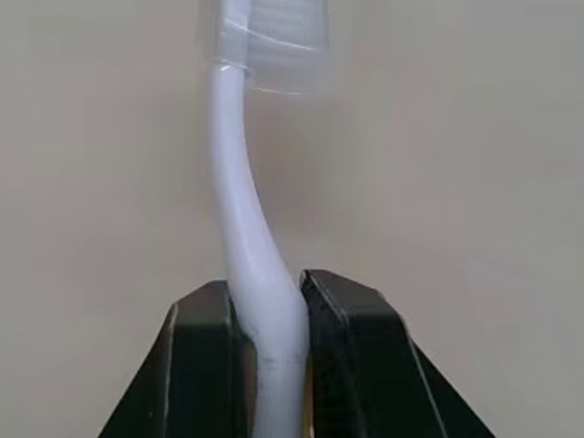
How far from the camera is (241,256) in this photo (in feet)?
0.287

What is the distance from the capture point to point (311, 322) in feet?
0.273

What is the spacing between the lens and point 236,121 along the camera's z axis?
0.110 m

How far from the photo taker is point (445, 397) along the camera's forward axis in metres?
0.068

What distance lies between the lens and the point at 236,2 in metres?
0.119

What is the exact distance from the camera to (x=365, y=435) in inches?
2.44

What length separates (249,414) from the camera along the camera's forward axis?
0.245ft

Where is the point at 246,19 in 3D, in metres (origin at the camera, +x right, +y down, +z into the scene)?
(-0.008, -0.034, 0.118)

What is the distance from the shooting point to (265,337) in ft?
0.264

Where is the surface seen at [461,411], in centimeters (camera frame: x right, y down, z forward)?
(1.6, 1.9, 6.6)

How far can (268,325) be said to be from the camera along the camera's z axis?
0.266 ft

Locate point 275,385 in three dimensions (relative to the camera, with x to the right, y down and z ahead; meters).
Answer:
(-0.002, 0.019, 0.078)
